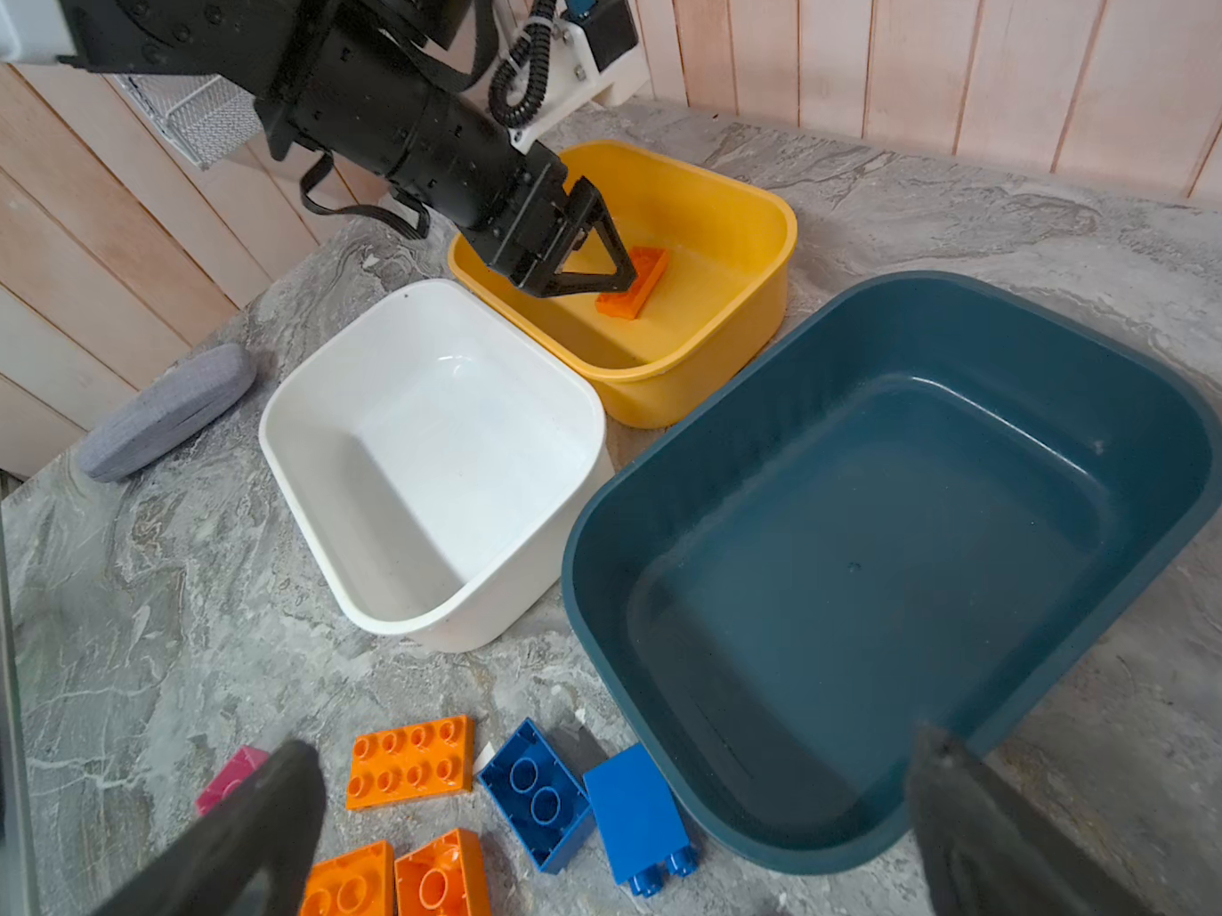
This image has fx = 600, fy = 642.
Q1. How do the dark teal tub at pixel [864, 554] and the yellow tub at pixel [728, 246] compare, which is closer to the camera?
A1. the dark teal tub

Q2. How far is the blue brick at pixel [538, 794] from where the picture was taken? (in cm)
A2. 25.8 centimeters

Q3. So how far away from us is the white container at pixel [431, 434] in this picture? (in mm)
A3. 436 millimeters

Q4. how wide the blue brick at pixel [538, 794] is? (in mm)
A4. 33 millimeters

